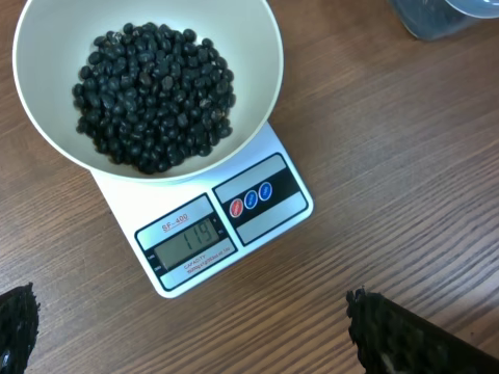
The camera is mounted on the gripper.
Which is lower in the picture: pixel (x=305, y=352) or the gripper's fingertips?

pixel (x=305, y=352)

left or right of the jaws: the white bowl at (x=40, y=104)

left

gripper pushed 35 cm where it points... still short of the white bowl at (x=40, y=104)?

no

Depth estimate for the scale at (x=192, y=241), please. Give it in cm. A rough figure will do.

approx. 28 cm

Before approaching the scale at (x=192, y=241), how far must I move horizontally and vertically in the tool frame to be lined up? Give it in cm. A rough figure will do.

left: 1 cm and down: 9 cm

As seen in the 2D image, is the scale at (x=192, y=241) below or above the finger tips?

above

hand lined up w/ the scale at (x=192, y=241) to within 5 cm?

no

